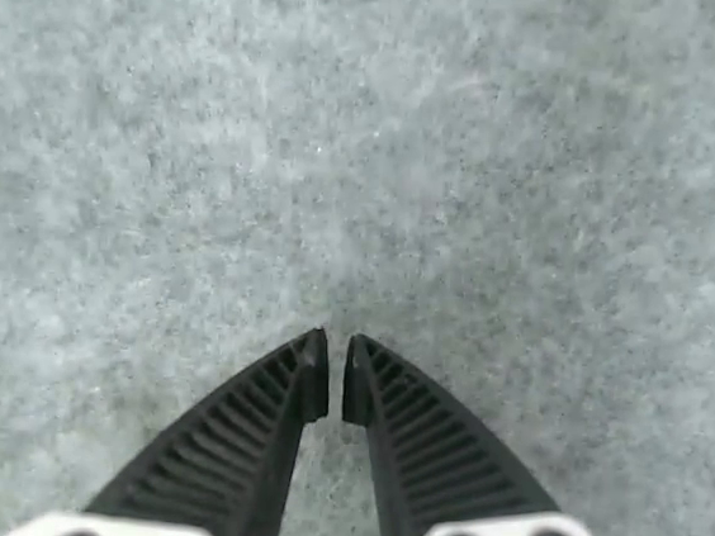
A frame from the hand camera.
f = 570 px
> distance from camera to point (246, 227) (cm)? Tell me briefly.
About 14.1 centimeters from the camera.
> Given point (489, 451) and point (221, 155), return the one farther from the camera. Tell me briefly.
Looks like point (221, 155).
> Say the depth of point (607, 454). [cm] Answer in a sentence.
Point (607, 454) sits about 13.7 centimeters away.
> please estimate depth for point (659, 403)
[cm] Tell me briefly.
Approximately 13.8 centimeters.
